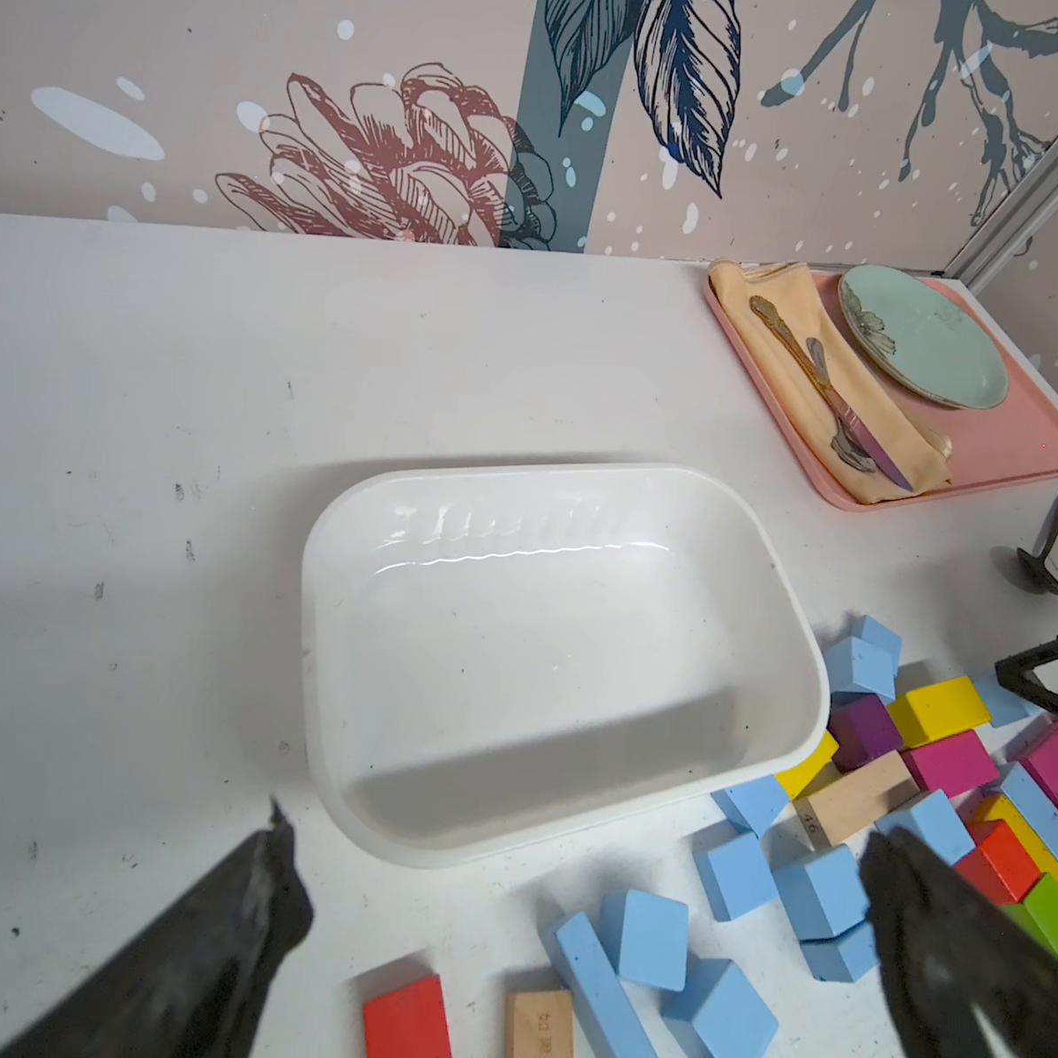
Quick check: width of the blue cube at (642, 920), in millimeters? A rough figure will do.
Answer:
Approx. 37 millimeters.
What's the camera's distance to the red block at (395, 1023), in millimeters? A rough figure will do.
Answer:
Approx. 223 millimeters.
Which is farther away in this picture, the white dish or the blue cube at (642, 920)?
Answer:
The white dish.
